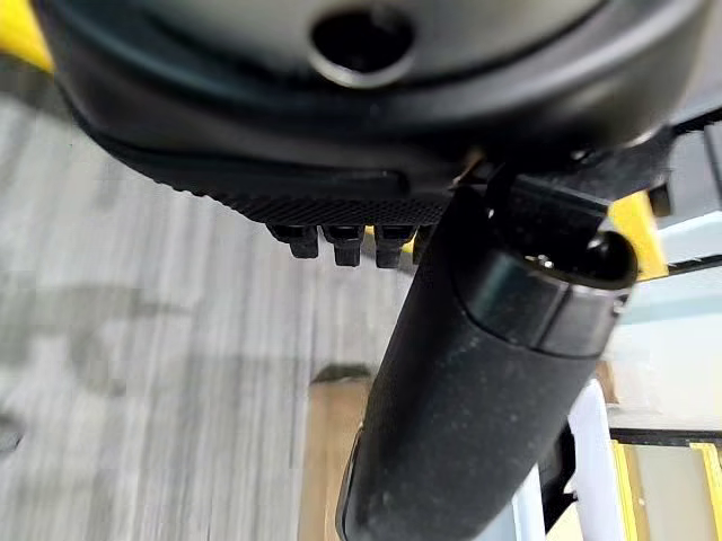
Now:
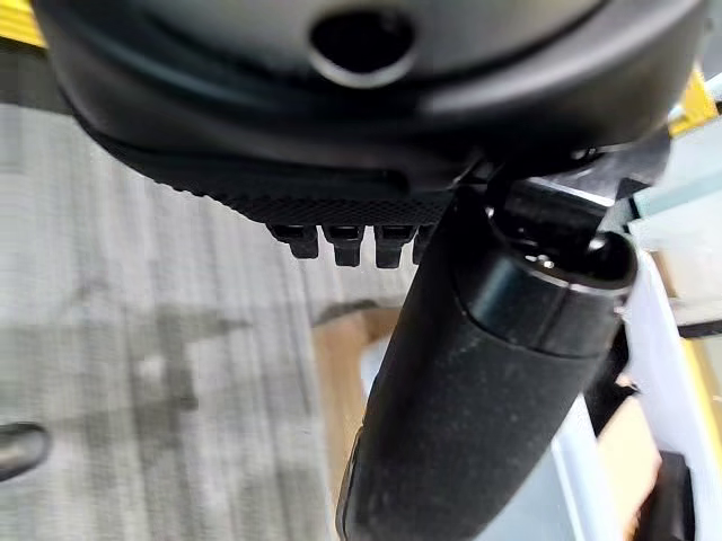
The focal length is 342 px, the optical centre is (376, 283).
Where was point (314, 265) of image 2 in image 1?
[322, 325]
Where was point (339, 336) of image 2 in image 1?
[336, 398]
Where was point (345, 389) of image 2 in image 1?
[332, 448]
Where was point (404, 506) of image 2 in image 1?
on the gripper
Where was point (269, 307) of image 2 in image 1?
[278, 358]
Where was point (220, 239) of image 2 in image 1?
[252, 291]
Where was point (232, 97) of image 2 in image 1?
on the gripper
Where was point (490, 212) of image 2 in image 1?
on the gripper
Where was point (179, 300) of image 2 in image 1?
[207, 340]
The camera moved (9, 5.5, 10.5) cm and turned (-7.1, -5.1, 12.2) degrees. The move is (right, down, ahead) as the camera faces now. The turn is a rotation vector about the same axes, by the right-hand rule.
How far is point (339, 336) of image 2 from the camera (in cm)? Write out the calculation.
In image 1: (336, 398)
Lens distortion: small
Corrected for the turn = (336, 398) rotated by (7.1, 5.1, -12.2) degrees = (387, 355)
Disparity in x = 387 - 339 = 48 px
Pixels from centre = 387 - 376 = 11 px
Depth = (focal length × move right - pixels from centre × move ahead) / disparity = (342 × 9 - 11 × 10.5) / 48 = (3078 - 115.5) / 48 = 2962.5 / 48 = 61.7 cm
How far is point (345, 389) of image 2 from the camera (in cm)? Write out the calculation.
In image 1: (332, 448)
Lens distortion: small
Corrected for the turn = (332, 448) rotated by (7.1, 5.1, -12.2) degrees = (393, 400)
Disparity in x = 393 - 345 = 48 px
Pixels from centre = 393 - 376 = 17 px
Depth = (focal length × move right - pixels from centre × move ahead) / disparity = (342 × 9 - 17 × 10.5) / 48 = (3078 - 178.5) / 48 = 2899.5 / 48 = 60.4 cm
